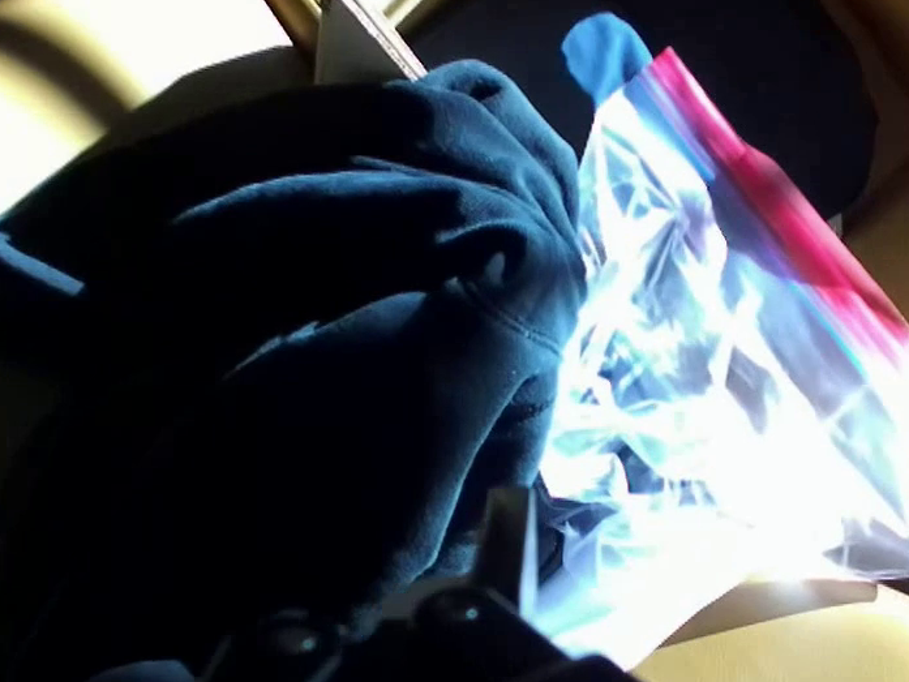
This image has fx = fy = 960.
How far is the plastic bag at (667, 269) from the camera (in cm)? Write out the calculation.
Actual span ≈ 23.0 cm
Opposite edges: (599, 107), (794, 570)
Span in the image = √((794 - 599)² + (570 - 107)²) = 502 px
Distance from the camera = focal length × actual span / span in the image = 960 × 23.0 / 502 = 44.0 cm
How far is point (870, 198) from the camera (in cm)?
73.8
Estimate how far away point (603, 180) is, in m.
0.436
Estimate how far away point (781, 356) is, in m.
0.432
